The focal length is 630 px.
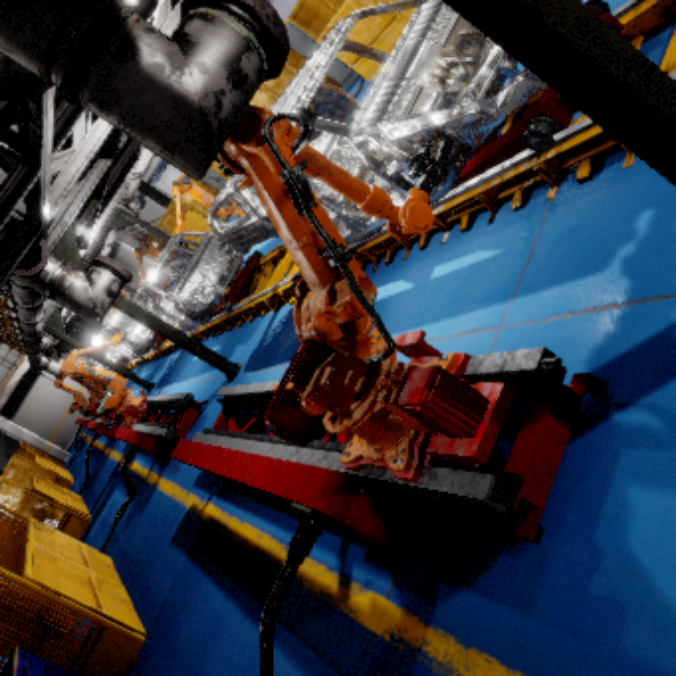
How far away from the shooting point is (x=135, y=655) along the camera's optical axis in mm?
6848

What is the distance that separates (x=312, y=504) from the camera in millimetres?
3949

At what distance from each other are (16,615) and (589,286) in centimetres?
631

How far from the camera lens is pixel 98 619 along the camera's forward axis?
671 centimetres

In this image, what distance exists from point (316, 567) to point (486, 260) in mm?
2682

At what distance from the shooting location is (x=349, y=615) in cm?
411

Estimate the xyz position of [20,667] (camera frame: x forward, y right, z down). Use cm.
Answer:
(588, -310, 320)

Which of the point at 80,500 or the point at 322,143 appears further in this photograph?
the point at 80,500

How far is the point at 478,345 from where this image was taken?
4597 mm

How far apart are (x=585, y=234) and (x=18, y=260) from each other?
5.83 m

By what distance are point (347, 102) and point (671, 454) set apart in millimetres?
5799

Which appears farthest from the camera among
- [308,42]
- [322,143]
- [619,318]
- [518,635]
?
[308,42]

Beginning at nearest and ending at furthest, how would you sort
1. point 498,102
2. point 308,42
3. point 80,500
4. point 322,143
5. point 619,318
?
point 619,318 < point 498,102 < point 322,143 < point 308,42 < point 80,500

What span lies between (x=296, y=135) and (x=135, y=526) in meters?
8.20

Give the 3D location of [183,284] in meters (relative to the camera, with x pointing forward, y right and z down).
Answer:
(12.32, -3.14, -1.08)

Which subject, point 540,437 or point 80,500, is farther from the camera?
point 80,500

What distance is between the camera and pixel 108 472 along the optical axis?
15.8 m

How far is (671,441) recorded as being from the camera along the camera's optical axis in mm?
2956

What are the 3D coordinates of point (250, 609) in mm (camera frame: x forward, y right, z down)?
(5252, -753, 2231)

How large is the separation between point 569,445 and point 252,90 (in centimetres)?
237

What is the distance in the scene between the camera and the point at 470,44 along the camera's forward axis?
5518mm

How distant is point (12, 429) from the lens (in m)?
27.4
